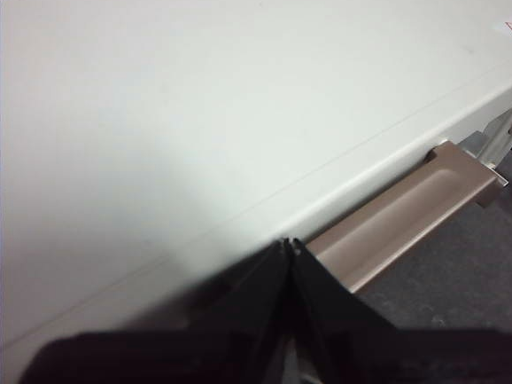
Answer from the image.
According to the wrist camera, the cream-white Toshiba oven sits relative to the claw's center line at 37 millimetres up.
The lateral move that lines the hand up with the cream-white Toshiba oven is 36 millimetres left.
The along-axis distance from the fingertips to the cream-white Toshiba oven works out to 57 millimetres.
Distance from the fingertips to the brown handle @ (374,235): 41 millimetres.
